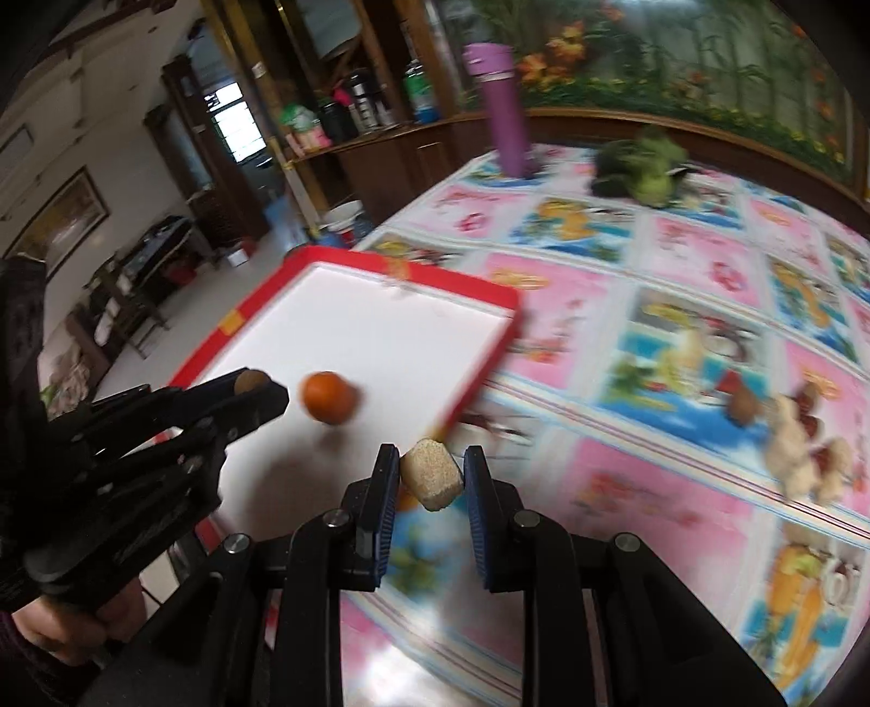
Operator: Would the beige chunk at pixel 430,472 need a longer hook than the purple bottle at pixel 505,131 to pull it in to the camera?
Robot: no
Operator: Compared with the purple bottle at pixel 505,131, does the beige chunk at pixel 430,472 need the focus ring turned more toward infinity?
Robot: no
